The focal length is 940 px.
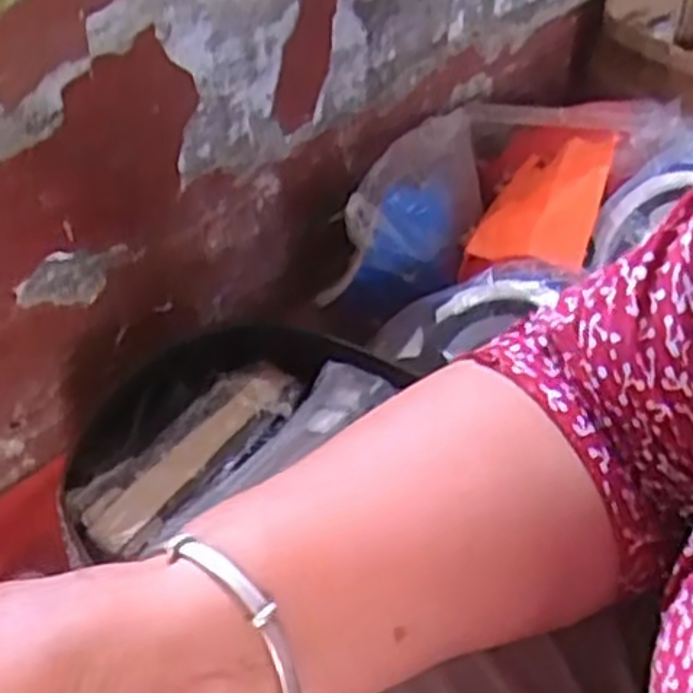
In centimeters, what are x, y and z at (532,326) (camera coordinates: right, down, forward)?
(7.5, -0.8, 38.0)

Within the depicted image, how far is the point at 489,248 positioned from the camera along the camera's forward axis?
3.347 feet

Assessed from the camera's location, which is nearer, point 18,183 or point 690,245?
point 690,245

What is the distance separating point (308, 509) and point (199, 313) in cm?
84.1

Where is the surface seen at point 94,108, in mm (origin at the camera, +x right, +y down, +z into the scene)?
(-228, -216, 846)

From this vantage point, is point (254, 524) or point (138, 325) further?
point (138, 325)

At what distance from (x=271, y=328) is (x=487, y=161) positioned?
0.471 metres

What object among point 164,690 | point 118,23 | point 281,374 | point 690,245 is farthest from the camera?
point 281,374

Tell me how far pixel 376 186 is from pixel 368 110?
13.1 cm

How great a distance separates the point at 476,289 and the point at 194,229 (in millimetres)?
310

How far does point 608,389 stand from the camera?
0.335 m

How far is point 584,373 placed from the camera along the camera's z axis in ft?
1.127

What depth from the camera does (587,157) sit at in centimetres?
105.6

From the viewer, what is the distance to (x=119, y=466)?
2.687ft

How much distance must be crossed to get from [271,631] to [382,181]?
2.806 feet

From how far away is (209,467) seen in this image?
32.52 inches

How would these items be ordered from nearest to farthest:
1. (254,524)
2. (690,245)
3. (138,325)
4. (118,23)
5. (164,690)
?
(164,690), (254,524), (690,245), (118,23), (138,325)

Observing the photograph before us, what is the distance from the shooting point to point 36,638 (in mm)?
223

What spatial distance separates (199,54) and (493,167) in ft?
1.492

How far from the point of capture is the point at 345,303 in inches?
43.82

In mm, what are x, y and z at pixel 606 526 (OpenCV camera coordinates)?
(91, 63, 331)

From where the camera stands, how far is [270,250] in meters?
1.132

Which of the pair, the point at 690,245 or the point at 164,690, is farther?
the point at 690,245
